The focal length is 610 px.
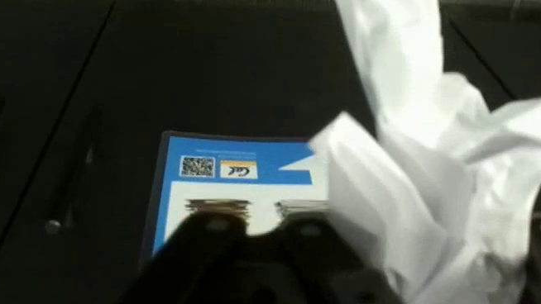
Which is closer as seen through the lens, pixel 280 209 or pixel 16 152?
pixel 280 209

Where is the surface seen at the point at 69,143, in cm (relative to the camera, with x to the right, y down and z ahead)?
(-16.6, -0.8, 51.2)

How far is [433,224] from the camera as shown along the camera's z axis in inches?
5.44

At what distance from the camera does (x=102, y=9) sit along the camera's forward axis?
0.770 meters

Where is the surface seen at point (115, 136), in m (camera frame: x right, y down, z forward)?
(-0.132, -0.014, 0.526)

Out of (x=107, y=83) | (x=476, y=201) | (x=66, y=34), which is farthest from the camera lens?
(x=66, y=34)

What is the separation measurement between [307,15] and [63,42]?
0.315m

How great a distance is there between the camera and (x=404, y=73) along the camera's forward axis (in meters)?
0.146

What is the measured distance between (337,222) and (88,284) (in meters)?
0.282

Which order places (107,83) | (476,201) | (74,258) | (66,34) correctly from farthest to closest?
(66,34), (107,83), (74,258), (476,201)

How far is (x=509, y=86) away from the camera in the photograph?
2.204 feet

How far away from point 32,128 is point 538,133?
1.548 ft

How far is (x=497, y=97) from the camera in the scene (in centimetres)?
65.0

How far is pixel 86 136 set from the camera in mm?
472

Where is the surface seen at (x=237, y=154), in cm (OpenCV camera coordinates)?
(-2.7, 0.1, 51.6)

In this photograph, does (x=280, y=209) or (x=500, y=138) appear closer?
(x=500, y=138)

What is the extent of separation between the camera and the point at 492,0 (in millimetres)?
929

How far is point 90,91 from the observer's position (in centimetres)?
59.0

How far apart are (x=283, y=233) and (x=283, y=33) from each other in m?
0.643

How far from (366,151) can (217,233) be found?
41mm

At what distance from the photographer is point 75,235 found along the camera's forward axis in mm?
421

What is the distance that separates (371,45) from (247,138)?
15.57 inches

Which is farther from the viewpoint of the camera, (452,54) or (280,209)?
(452,54)
